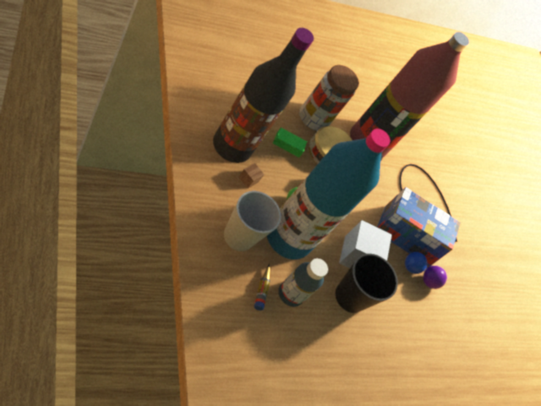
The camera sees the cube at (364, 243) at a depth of 131 centimetres.
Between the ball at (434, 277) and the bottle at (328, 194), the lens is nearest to the bottle.
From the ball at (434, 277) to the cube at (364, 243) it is 16 centimetres.
